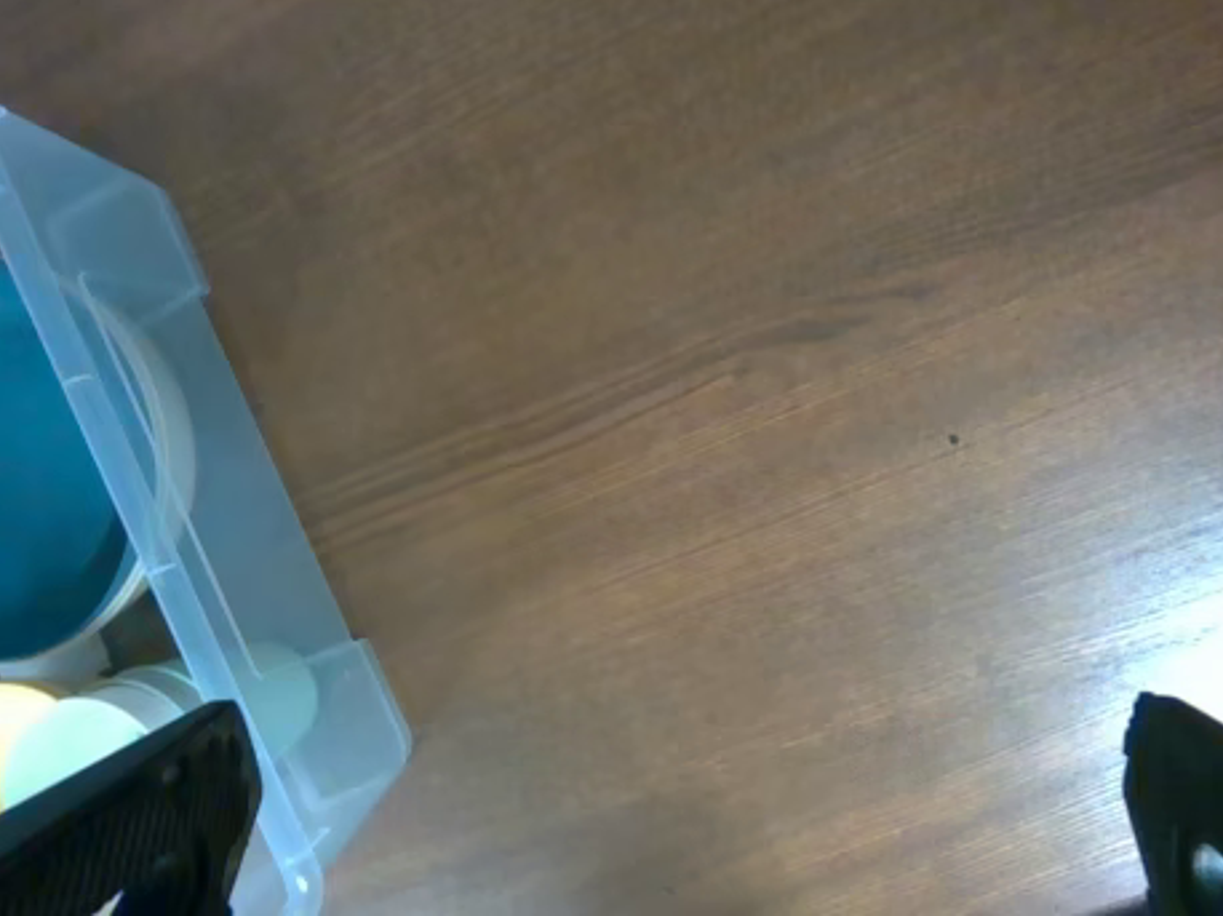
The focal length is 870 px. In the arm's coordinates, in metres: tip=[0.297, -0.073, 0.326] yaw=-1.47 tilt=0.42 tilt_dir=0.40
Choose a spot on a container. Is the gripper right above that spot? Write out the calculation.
Container: pixel (4, 193)
Spot straight below the gripper: (765, 486)
Gap right in the image ≈ -0.290 m
Gap up in the image ≈ 0.121 m
Image right, in the arm's axes = (cos(yaw), sin(yaw)) = (cos(-1.47), sin(-1.47)) = (0.101, -0.995)
Image up, in the arm's axes = (-sin(yaw), cos(yaw)) = (0.995, 0.101)
Move = gap right · image right + gap up · image up = -0.290 · (0.101, -0.995) + 0.121 · (0.995, 0.101) = (0.091, 0.301) m
Target = tip + move = (0.297, -0.073) + (0.091, 0.301) = (0.388, 0.228) m
Distance to move = √(0.091² + 0.301²) = 0.314 m
Lined up (within 0.02 m)? 0.314 ≥ 0.02, so no
